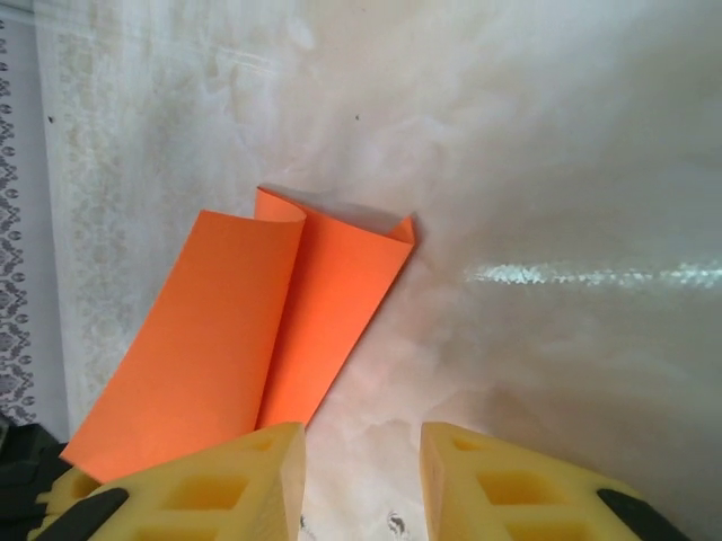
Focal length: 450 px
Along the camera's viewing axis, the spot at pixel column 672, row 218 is 70mm out.
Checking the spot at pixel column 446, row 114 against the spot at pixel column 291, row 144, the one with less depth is the spot at pixel column 446, row 114.
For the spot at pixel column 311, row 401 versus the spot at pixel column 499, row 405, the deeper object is the spot at pixel column 311, row 401.
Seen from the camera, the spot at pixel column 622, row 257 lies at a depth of 76mm.
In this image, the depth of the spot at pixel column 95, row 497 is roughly 62mm.
